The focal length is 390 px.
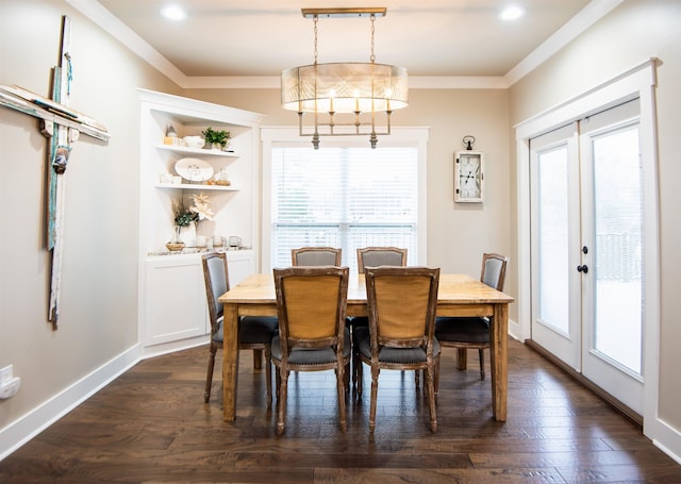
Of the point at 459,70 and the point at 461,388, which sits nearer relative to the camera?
the point at 461,388

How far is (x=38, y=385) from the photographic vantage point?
7.42ft

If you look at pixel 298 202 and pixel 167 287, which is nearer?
pixel 167 287

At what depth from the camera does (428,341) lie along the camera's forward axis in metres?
2.23

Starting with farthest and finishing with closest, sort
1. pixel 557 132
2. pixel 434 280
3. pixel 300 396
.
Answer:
pixel 557 132, pixel 300 396, pixel 434 280

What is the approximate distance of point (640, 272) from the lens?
2.42m

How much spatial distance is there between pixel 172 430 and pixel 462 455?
162 centimetres

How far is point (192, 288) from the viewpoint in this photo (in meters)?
3.66

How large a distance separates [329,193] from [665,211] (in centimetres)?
288

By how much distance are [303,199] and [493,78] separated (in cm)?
239

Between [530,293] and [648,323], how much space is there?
1.69 meters

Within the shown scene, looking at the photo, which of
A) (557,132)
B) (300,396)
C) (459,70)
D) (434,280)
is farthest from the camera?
(459,70)

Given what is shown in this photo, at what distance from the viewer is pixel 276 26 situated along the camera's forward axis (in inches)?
120

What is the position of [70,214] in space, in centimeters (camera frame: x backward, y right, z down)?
(-252, -174, -18)

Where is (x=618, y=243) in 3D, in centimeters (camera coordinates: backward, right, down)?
(-261, 187, 1)

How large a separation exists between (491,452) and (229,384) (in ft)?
4.98

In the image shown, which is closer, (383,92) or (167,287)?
(383,92)

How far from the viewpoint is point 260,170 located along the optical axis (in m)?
4.21

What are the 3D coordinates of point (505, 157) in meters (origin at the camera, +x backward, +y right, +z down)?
(-4.16, 1.77, -0.90)

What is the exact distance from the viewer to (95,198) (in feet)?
9.09

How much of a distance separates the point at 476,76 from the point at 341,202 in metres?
1.94

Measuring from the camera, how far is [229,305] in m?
2.35

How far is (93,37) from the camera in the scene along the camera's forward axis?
2734 millimetres
